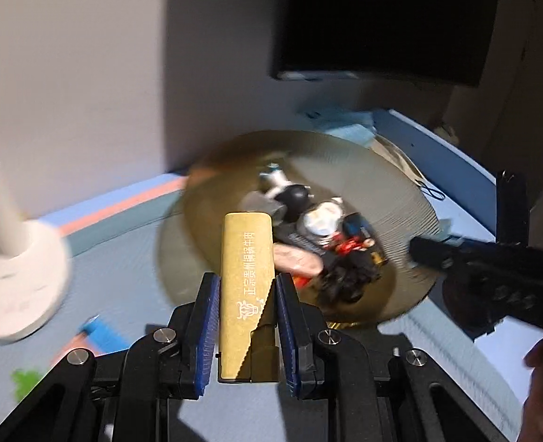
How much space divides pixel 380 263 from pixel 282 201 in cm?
13.6

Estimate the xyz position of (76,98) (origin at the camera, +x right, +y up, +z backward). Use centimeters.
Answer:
(-21.4, 13.5, -24.3)

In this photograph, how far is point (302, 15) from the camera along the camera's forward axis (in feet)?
0.794

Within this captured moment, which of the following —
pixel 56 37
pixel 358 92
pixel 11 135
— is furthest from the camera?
pixel 358 92

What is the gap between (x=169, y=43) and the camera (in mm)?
275

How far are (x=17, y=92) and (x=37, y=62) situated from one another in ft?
0.128

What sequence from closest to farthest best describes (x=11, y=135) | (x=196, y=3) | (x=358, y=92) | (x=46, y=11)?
(x=46, y=11) < (x=11, y=135) < (x=196, y=3) < (x=358, y=92)

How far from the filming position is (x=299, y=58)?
10.98 inches

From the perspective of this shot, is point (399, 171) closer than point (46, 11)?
No

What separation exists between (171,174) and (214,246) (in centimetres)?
18.7

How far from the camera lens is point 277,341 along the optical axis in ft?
0.358

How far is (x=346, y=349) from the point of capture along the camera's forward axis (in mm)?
74

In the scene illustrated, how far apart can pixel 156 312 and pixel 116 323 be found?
40 millimetres

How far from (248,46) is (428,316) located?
15.98 inches

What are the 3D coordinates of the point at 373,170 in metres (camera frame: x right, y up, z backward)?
(0.138, 0.066, -0.369)

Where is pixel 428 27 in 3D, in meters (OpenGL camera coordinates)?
(0.293, 0.337, -0.374)

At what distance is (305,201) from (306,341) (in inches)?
10.62

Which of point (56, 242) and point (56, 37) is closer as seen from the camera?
point (56, 37)

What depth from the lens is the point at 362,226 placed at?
34.3 cm

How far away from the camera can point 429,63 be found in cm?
44.9

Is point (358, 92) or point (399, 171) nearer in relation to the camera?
point (399, 171)

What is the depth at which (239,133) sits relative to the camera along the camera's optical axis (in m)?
0.437

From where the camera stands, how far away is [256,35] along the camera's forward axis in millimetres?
338
